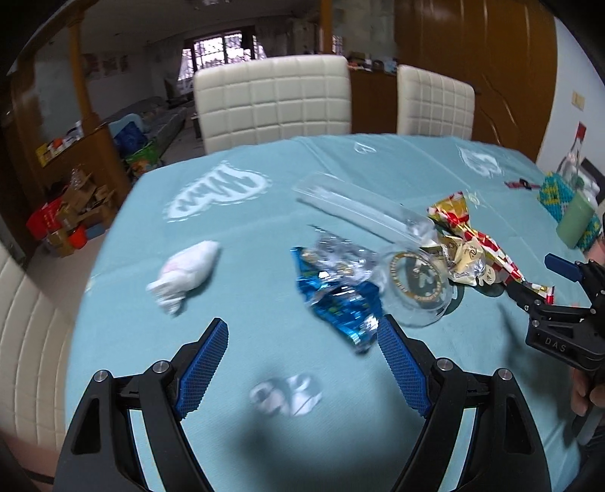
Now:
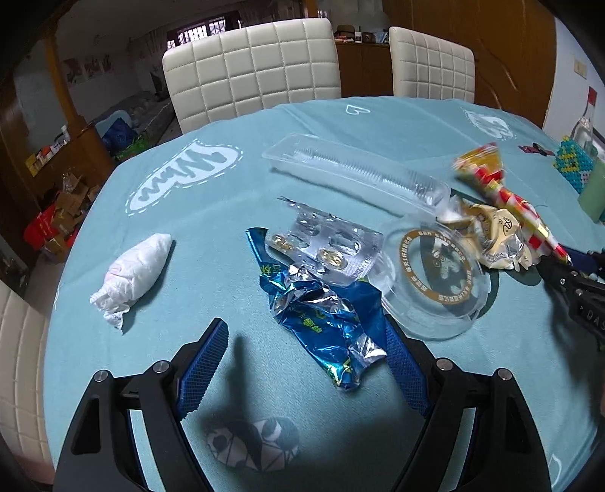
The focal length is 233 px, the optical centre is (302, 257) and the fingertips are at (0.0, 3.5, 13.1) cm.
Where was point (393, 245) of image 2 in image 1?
[386, 262]
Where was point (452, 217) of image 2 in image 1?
[430, 244]
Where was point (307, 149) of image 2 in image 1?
[326, 186]
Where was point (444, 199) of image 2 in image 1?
[428, 231]
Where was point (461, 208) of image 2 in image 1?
[438, 238]
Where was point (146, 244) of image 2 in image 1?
[200, 247]
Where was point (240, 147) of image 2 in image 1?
[268, 175]
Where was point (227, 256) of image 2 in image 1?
[268, 263]
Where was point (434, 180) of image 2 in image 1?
[422, 217]
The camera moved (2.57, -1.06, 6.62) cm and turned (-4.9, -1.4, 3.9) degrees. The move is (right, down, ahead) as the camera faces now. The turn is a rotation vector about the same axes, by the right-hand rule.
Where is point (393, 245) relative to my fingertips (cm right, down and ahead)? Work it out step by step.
In image 1: (386, 262)
Lens distortion: small
With the camera's turn undone = (386, 262) rotated by (4.9, 1.4, -3.9) degrees = (392, 236)
Parallax in y = 236 − 245 = -9 px, too small to triangulate
Estimated depth ≈ 13.8 cm
Right of the camera ≈ 5.7 cm
Down from the camera ≈ -0.8 cm
Offset = (right, down, depth) − fingertips = (5.7, -0.8, 13.8) − (0.0, 3.5, 13.1) = (5.7, -4.3, 0.7) cm
Is that point where the fingertips would close? no
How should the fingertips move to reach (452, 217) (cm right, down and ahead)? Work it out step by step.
In image 1: (430, 244)
Lens distortion: too large to triangulate
Estimated depth ≈ 14.7 cm
Right of the camera ≈ 11.3 cm
Down from the camera ≈ -3.0 cm
Offset = (right, down, depth) − fingertips = (11.3, -3.0, 14.7) − (0.0, 3.5, 13.1) = (11.3, -6.5, 1.6) cm
Is that point where the fingertips would close? no
